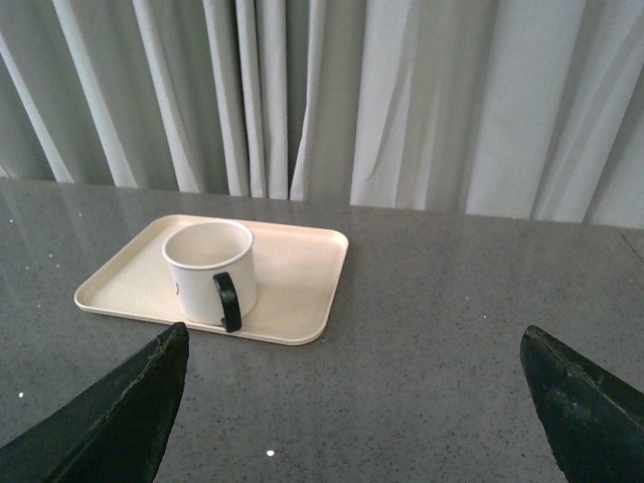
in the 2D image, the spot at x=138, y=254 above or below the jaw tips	Above.
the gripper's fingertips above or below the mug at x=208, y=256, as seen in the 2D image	Below.
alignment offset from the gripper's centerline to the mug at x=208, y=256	Left 14.5 centimeters; down 18.0 centimeters.
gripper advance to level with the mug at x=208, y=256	33.2 centimeters.
